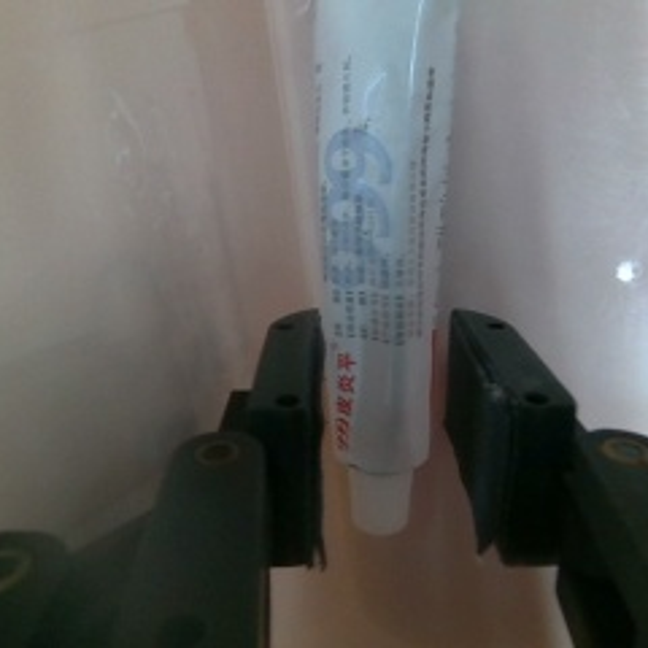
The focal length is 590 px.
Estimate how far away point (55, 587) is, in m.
0.056
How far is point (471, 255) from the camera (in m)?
0.138
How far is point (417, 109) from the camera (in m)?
0.085
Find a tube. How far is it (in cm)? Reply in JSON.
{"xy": [384, 41], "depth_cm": 8.2}
